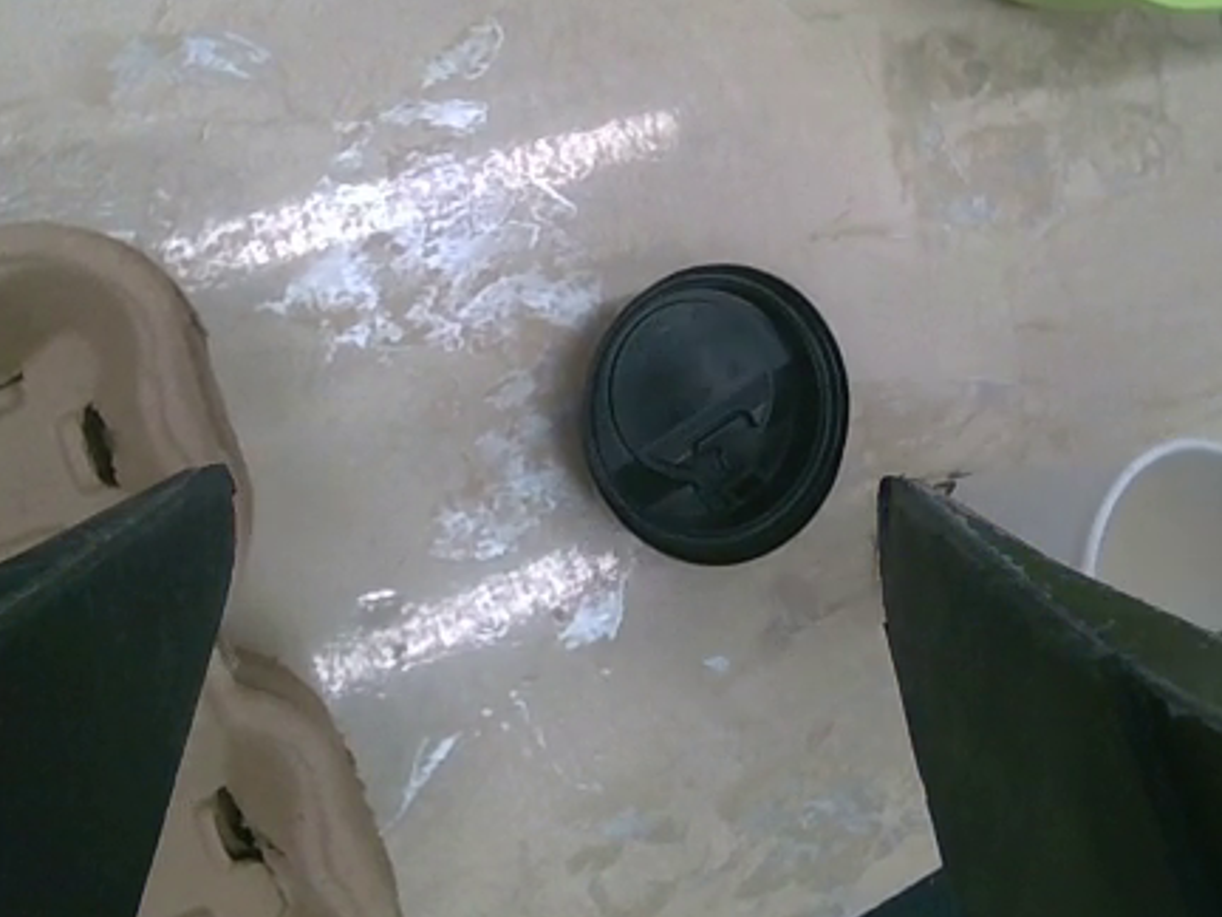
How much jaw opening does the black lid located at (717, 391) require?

8.9 cm

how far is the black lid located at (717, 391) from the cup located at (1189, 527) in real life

16.7 cm

